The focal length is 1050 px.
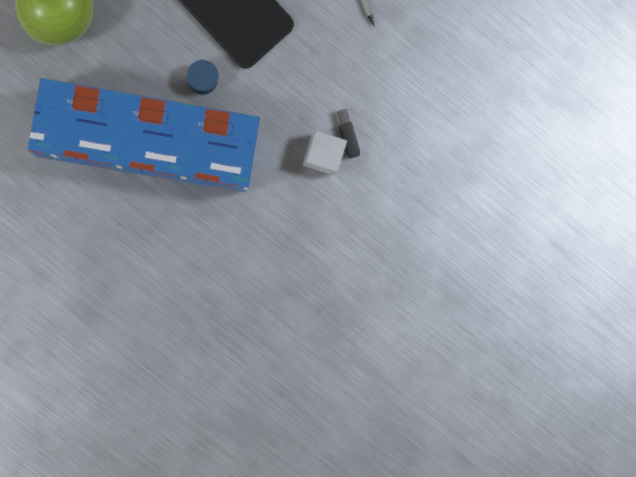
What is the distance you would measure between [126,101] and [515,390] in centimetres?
51.5

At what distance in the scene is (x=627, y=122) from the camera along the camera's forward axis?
46.00 inches

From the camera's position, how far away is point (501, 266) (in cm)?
114.5

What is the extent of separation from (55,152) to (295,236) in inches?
10.41

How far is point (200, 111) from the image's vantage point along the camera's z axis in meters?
1.04

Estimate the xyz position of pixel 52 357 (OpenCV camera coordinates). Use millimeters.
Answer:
(-274, 123, 1081)

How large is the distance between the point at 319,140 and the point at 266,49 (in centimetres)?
11.6

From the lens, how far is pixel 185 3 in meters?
1.10

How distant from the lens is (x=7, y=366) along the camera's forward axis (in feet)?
3.53

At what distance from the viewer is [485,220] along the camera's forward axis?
1144 mm

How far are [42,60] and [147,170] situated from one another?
0.582ft

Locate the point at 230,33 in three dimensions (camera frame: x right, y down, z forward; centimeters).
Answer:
(-9.3, -21.8, 110.7)

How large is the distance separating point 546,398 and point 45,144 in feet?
1.95

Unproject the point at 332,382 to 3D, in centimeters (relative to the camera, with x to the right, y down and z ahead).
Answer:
(1.6, 15.3, 111.7)

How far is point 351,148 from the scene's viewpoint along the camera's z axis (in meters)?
1.12

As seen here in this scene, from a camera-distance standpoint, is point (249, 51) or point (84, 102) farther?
point (249, 51)

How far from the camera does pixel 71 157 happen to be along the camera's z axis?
3.382 ft

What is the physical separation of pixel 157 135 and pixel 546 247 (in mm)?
441

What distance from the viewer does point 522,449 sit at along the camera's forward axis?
1.14 meters
